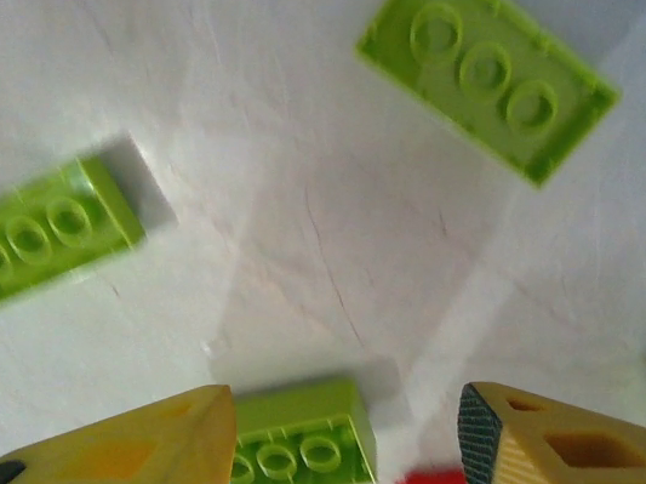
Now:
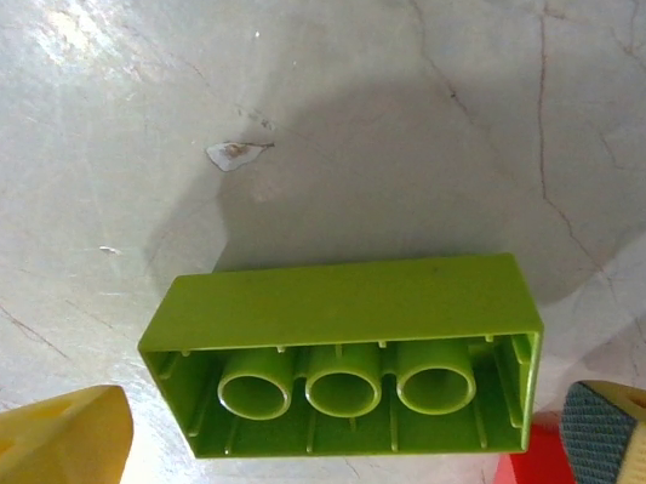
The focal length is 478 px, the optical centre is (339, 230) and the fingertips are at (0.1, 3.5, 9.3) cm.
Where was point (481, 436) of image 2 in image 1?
[351, 479]
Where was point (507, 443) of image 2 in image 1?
[364, 480]
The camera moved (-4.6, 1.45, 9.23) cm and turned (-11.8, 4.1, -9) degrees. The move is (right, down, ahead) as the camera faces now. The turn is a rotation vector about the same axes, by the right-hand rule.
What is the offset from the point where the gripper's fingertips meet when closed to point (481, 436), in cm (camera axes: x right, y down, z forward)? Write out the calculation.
In image 1: (351, 479)
Lens distortion: small
With the camera's turn undone = (351, 479) rotated by (11.8, -4.1, 9) degrees = (288, 362)
Disparity in x = 288 - 481 = -193 px
Pixels from centre = 288 - 339 = -51 px
Depth = (focal length * move right - pixels from centre * move ahead) / disparity = (478 * (-4.6) - (-51) * 9.23) / (-193) = (-2198.8 - (-470.73)) / (-193) = -1728.07 / (-193) = 9.0 cm
Right of the camera = (x - centre x) * depth / focal length = (481 - 339) * 9.0 / 478 = 2.7 cm
Down from the camera = (y - centre y) * depth / focal length = (436 - 230) * 9.0 / 478 = 3.9 cm
From the fingertips = (right, down, depth) - fingertips = (2.7, 3.9, 9.0) - (0.1, 3.5, 9.3) = (2.6, 0.4, -0.3) cm
Between the fingers? maybe
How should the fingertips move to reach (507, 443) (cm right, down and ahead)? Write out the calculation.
In image 1: (364, 480)
Lens distortion: small
With the camera's turn undone = (364, 480) rotated by (11.8, -4.1, 9) degrees = (300, 364)
Disparity in x = 300 - 507 = -207 px
Pixels from centre = 300 - 339 = -39 px
Depth = (focal length * move right - pixels from centre * move ahead) / disparity = (478 * (-4.6) - (-39) * 9.23) / (-207) = (-2198.8 - (-359.97)) / (-207) = -1838.83 / (-207) = 8.9 cm
Right of the camera = (x - centre x) * depth / focal length = (507 - 339) * 8.9 / 478 = 3.1 cm
Down from the camera = (y - centre y) * depth / focal length = (443 - 230) * 8.9 / 478 = 4.0 cm
From the fingertips = (right, down, depth) - fingertips = (3.1, 4.0, 8.9) - (0.1, 3.5, 9.3) = (3.0, 0.5, -0.4) cm
Between the fingers? maybe
